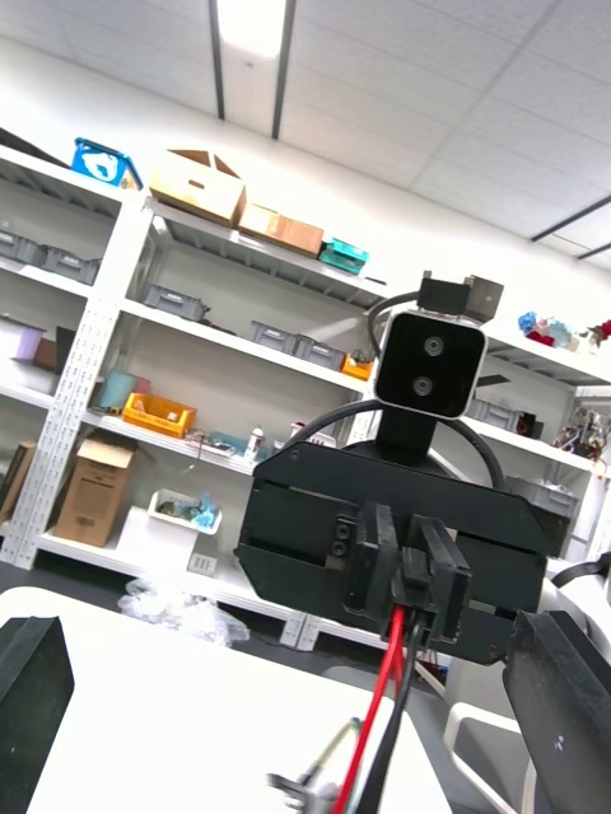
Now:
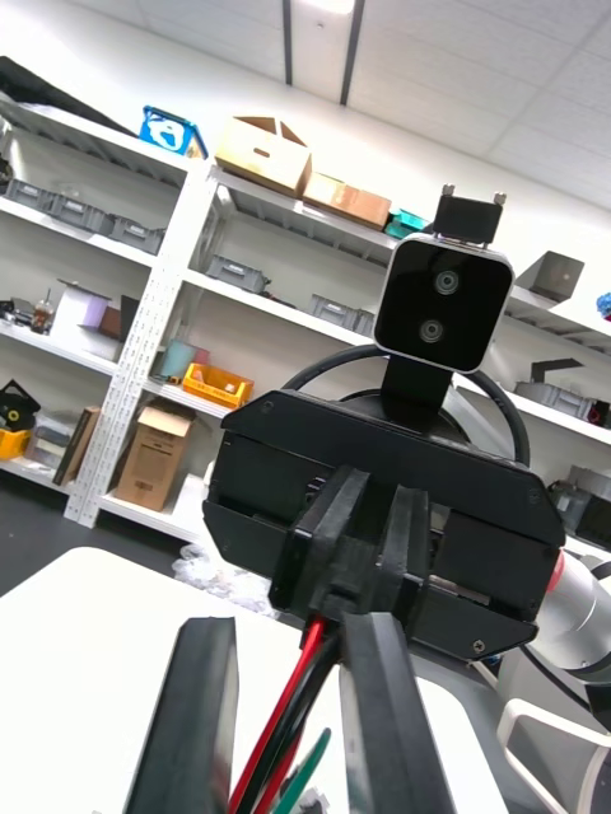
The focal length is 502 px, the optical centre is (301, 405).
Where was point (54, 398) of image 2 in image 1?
out of view
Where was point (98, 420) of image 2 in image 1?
[34, 455]
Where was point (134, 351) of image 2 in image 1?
[71, 383]
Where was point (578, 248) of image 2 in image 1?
[499, 272]
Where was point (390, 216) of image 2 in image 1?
[323, 245]
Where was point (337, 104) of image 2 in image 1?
[269, 138]
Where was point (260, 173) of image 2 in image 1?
[195, 204]
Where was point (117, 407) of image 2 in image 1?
[55, 441]
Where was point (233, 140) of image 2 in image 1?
[167, 173]
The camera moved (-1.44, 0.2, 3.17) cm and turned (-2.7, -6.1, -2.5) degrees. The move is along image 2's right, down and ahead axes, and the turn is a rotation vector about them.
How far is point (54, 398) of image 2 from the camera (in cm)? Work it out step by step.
Match in image 1: out of view, so can't triangulate
Estimated depth ≈ 251.5 cm
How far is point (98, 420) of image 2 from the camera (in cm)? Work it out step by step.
Match in image 1: (34, 455)
Lens distortion: small
Corrected for the turn = (34, 455) rotated by (2.7, 6.1, 2.5) degrees = (98, 419)
Shift in y = 419 - 420 = -1 px, too small to triangulate
Estimated depth ≈ 214.9 cm
